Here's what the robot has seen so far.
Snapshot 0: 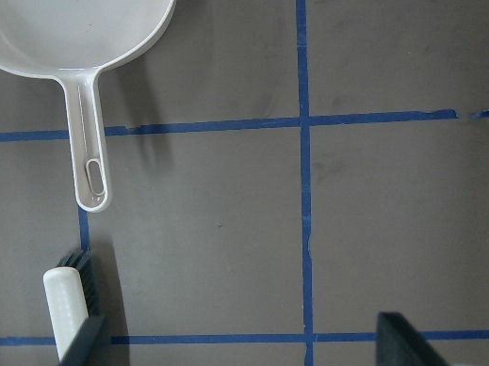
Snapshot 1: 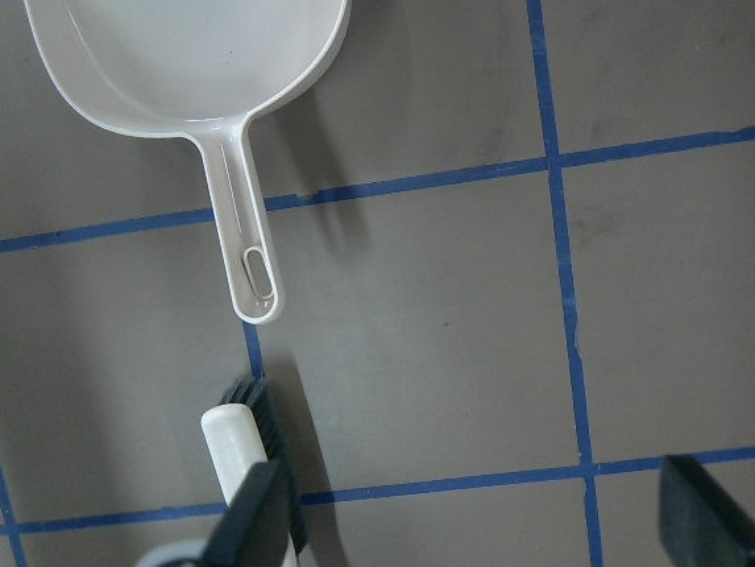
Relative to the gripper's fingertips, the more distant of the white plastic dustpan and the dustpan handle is the white plastic dustpan.
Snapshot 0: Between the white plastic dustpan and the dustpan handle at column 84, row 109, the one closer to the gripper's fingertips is the dustpan handle.
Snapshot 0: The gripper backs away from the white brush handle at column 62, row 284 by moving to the right.
